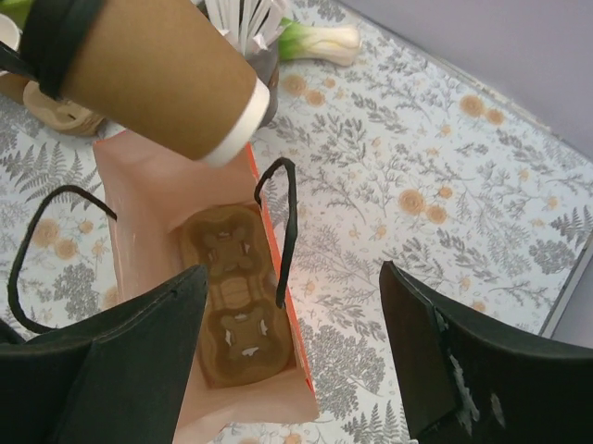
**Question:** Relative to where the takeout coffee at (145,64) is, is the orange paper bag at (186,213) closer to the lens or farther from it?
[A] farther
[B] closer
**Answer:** [A]

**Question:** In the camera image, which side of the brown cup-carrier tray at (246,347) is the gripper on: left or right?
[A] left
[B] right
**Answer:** [B]

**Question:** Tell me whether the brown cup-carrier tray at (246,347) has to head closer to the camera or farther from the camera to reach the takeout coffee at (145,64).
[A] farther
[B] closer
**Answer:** [B]

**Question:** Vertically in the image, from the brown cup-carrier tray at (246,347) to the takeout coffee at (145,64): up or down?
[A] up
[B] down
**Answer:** [A]

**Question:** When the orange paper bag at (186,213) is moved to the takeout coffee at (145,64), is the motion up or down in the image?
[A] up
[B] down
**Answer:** [A]

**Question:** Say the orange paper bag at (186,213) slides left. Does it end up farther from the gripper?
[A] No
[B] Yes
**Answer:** [B]

